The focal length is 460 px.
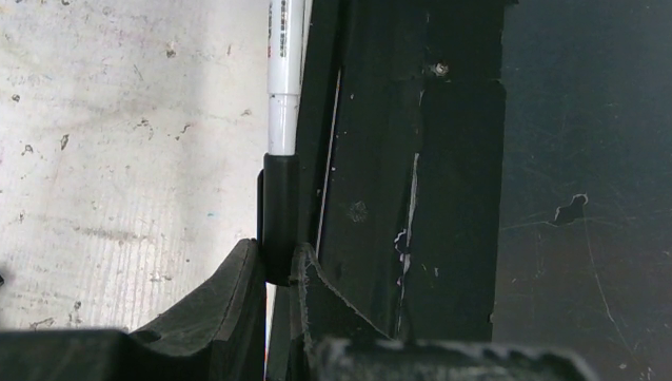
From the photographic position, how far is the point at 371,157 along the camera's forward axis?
1.125ft

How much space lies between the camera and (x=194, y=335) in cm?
7.2

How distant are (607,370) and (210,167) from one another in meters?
0.333

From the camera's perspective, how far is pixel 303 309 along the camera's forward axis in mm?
89

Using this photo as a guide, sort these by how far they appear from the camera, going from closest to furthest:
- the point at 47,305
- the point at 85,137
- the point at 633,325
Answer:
the point at 47,305
the point at 85,137
the point at 633,325

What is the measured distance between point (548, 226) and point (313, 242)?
0.184 m

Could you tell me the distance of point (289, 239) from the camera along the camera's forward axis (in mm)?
138

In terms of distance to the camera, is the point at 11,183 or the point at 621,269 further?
the point at 621,269

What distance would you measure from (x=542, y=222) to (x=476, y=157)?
0.072 m

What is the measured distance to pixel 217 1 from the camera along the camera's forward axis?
33.6 centimetres

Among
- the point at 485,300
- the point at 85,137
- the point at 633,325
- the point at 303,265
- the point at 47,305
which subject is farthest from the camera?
the point at 633,325

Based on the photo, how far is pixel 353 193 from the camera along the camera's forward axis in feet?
1.100

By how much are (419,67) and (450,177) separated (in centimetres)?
9.0

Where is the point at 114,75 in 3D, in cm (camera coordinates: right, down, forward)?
(-15.6, -8.1, 30.9)

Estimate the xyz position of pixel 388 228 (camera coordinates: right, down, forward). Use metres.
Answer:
(0.037, 0.028, 0.336)

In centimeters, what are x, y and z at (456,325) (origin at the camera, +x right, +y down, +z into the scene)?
(8.6, 9.7, 33.4)

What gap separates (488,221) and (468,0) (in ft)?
0.589

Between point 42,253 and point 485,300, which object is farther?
point 485,300

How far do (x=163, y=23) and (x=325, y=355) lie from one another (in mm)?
342

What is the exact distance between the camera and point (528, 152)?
373 mm

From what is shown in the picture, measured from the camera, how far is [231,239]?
12.16 inches

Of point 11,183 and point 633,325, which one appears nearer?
point 11,183

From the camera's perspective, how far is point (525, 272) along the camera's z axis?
13.98 inches
